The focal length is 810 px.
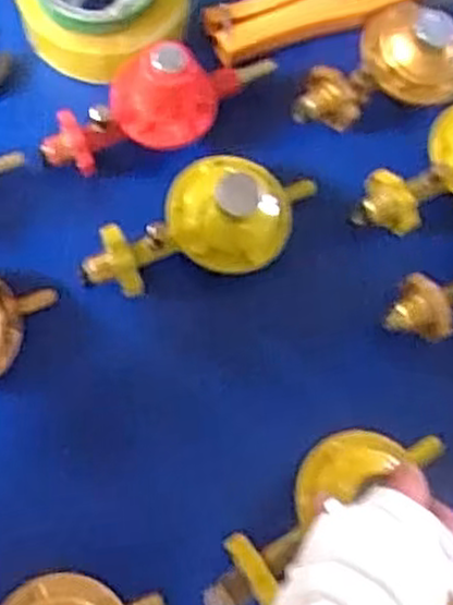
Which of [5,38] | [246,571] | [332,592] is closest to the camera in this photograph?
[332,592]

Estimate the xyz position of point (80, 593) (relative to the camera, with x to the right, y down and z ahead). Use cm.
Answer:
(-8.8, 17.3, 50.8)

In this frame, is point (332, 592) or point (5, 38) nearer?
point (332, 592)

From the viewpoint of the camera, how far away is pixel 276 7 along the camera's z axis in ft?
2.03

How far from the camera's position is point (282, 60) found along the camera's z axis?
61.4cm

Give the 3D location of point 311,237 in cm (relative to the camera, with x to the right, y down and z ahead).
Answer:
(6.2, -4.8, 58.7)

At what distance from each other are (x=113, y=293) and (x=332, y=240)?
6.34 inches

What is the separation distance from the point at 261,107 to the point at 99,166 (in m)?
0.13

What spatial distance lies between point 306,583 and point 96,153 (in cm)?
31.5

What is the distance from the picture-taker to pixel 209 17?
2.019 ft

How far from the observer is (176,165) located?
0.57 meters

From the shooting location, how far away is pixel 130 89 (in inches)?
22.07

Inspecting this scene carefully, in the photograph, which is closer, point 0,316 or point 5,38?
point 0,316

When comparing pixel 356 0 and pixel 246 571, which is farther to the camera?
pixel 356 0

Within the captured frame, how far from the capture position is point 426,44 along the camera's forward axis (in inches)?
23.00

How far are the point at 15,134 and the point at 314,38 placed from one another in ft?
0.79

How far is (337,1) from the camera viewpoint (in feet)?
2.05

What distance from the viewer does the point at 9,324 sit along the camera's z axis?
21.04 inches

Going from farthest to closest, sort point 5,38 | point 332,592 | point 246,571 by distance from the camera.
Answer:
point 5,38, point 246,571, point 332,592

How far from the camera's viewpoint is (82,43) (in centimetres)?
57.6

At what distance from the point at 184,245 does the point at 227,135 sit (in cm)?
9.5

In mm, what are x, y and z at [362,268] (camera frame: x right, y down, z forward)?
(96, -25, 581)

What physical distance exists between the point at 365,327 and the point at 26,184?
0.26 m
